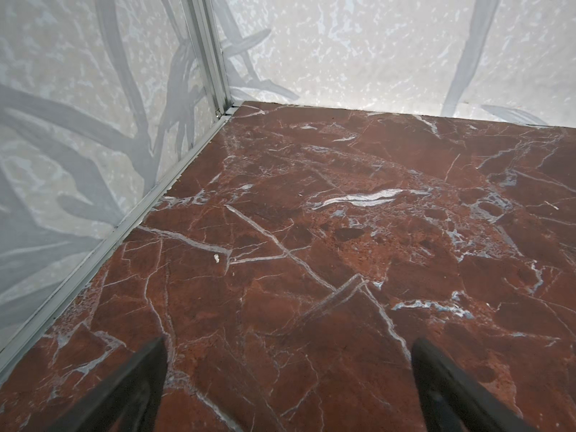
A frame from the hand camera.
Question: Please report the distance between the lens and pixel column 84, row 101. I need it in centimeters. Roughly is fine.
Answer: 26 centimeters

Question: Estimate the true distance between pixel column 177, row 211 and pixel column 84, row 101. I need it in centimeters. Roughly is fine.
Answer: 15 centimeters

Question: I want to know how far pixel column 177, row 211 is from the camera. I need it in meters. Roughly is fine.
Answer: 0.26 meters

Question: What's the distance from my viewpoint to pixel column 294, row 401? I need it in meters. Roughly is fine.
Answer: 0.15 meters

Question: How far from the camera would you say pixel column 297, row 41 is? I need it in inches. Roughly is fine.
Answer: 15 inches

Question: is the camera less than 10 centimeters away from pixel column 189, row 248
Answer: no

